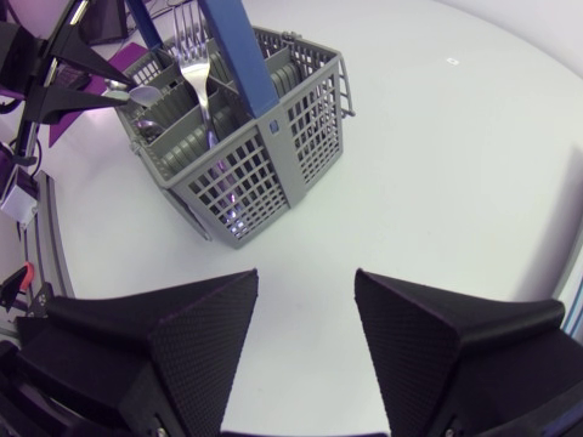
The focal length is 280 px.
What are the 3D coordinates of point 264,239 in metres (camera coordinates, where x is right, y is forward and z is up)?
(-0.025, 0.250, -0.019)

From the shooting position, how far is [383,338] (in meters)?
0.078

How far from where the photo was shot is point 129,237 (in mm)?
284

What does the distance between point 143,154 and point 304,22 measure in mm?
443

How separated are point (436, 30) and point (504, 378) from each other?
1.763 ft

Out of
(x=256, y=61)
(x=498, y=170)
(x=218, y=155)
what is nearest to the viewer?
(x=256, y=61)

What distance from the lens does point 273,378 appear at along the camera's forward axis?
0.639ft

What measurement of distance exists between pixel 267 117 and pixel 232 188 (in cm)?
5.4

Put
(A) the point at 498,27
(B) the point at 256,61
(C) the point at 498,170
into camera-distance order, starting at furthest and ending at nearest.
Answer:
(A) the point at 498,27, (C) the point at 498,170, (B) the point at 256,61

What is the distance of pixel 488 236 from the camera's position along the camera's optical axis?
20.5cm

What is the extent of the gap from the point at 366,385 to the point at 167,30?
0.868 metres

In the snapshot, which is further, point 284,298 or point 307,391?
point 284,298

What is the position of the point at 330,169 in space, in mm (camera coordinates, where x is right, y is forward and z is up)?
(39, 269, 49)

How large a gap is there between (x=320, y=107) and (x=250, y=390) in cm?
22.7

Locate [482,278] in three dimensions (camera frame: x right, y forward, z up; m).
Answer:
(0.162, 0.191, -0.054)

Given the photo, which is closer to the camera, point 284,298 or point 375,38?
point 284,298

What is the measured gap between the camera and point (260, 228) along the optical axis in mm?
243

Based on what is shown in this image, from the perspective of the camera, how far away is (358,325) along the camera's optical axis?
0.201m

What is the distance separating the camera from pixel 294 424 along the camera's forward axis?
17.4 cm

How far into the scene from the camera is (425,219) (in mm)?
226

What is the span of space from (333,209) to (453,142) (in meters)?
0.155

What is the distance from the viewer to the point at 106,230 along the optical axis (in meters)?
0.298

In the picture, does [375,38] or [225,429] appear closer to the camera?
[225,429]
